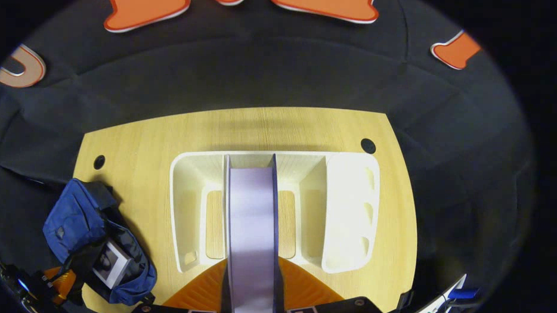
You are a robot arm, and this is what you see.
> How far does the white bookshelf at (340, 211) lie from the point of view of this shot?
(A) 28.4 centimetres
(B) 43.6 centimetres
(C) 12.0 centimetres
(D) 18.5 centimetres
A
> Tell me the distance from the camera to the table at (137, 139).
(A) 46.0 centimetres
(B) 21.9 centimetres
A
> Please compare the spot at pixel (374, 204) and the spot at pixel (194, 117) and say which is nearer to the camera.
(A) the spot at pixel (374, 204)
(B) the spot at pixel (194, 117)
A
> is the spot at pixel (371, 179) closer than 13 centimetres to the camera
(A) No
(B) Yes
A
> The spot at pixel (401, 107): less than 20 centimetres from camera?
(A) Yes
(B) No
B
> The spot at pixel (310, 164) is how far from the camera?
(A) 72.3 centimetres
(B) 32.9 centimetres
B
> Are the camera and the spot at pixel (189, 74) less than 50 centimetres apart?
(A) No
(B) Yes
B
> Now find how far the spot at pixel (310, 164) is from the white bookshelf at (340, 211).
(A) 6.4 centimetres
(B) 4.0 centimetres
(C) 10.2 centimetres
C
